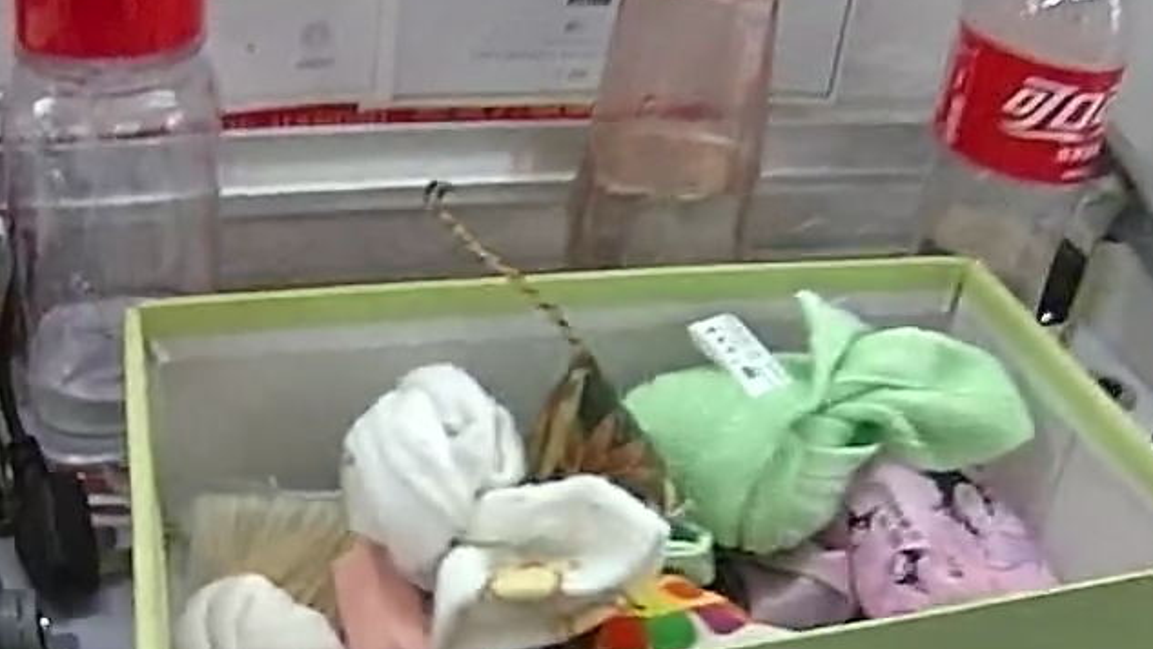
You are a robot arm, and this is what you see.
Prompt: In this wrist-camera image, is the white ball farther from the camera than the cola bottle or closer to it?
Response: Closer

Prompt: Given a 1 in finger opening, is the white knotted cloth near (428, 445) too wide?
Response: Yes

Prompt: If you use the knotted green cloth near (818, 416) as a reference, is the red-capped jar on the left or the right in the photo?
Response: Left

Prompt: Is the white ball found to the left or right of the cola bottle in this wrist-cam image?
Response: Left

